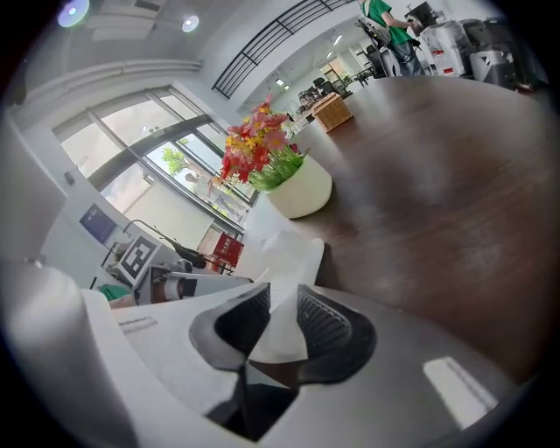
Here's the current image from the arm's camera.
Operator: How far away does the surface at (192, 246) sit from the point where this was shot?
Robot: 176.2cm.
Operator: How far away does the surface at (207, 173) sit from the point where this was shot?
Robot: 236.7cm.
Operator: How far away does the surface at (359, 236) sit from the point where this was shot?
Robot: 13.5cm.
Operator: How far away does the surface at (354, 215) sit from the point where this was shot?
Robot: 15.5cm.
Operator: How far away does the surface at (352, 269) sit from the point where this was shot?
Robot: 11.9cm.
